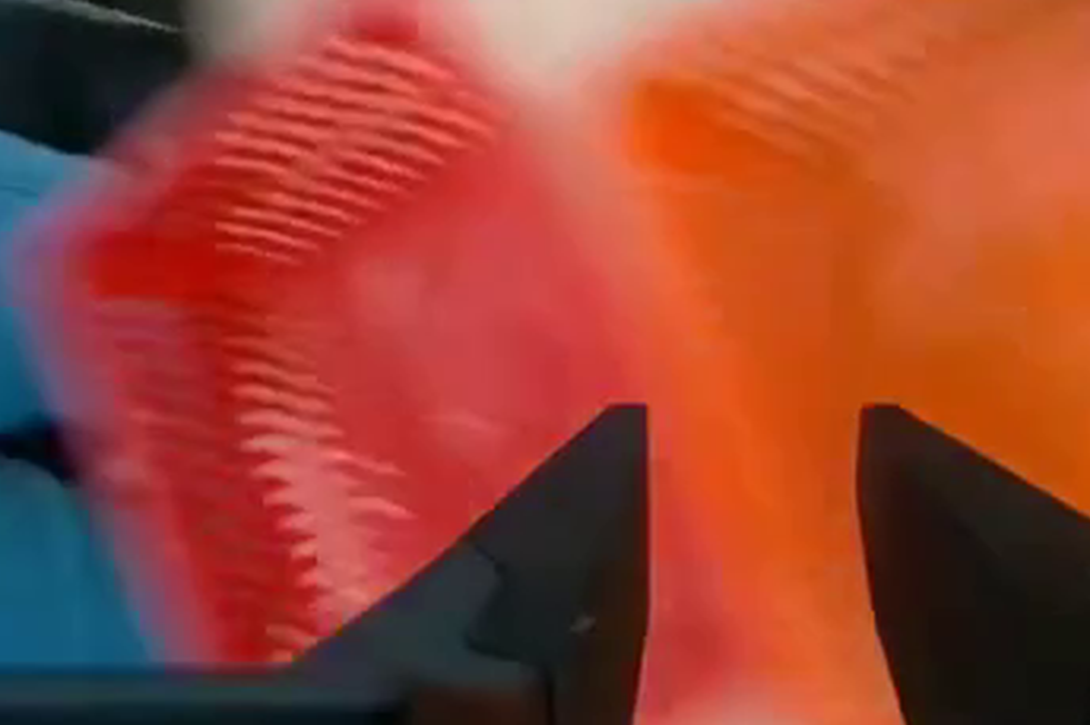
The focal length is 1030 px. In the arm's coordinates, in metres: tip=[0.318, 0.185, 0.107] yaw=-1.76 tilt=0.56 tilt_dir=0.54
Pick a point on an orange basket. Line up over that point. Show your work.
Orange basket: at (1088, 204)
Going straight down, the gripper lands at: (922, 386)
Error right in the image ≈ 0.033 m
Error up in the image ≈ 0.037 m
Image right, in the arm's axes = (cos(yaw), sin(yaw)) = (cos(-1.76), sin(-1.76)) = (-0.188, -0.982)
Image up, in the arm's axes = (-sin(yaw), cos(yaw)) = (0.982, -0.188)
Move = error right × image right + error up × image up = 0.033 × (-0.188, -0.982) + 0.037 × (0.982, -0.188) = (0.030, -0.039) m
New position = tip + move = (0.318, 0.185) + (0.030, -0.039) = (0.348, 0.146) m
Length of the move = √(0.030² + (-0.039)²) = 0.049 m
Lined up to begin with (within 0.02 m)? 0.049 ≥ 0.02, so no
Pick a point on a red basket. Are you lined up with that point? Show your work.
Red basket: at (343, 302)
Going straight down, the gripper lands at: (922, 386)
Error right in the image ≈ -0.147 m
Error up in the image ≈ 0.018 m
Image right, in the arm's axes = (cos(yaw), sin(yaw)) = (cos(-1.76), sin(-1.76)) = (-0.188, -0.982)
Image up, in the arm's axes = (-sin(yaw), cos(yaw)) = (0.982, -0.188)
Move = error right × image right + error up × image up = -0.147 × (-0.188, -0.982) + 0.018 × (0.982, -0.188) = (0.045, 0.141) m
New position = tip + move = (0.318, 0.185) + (0.045, 0.141) = (0.363, 0.326) m
Length of the move = √(0.045² + 0.141²) = 0.148 m
Lined up (within 0.02 m)? 0.148 ≥ 0.02, so no
